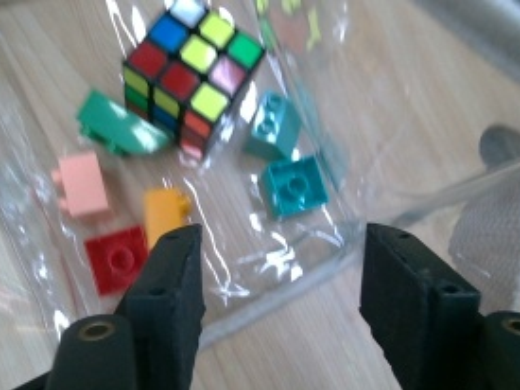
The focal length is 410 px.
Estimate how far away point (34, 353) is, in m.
0.224
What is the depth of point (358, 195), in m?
0.283
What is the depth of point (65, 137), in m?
0.245
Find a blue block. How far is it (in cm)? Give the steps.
Pixel: (292, 186)
Edges: (265, 194), (319, 177)
Span in pixels = sqrt((319 - 265)^2 + (194 - 177)^2) = 57 px
Physical span ≈ 3.6 cm
Distance = focal length * physical span / span in pixels = 410 * 3.6 / 57 = 25.9 cm
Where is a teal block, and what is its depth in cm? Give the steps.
Pixel: (275, 120)
Edges: (266, 157), (285, 100)
Span in pixels = sqrt((285 - 266)^2 + (157 - 100)^2) = 60 px
Physical span ≈ 3.6 cm
Distance = focal length * physical span / span in pixels = 410 * 3.6 / 60 = 24.6 cm
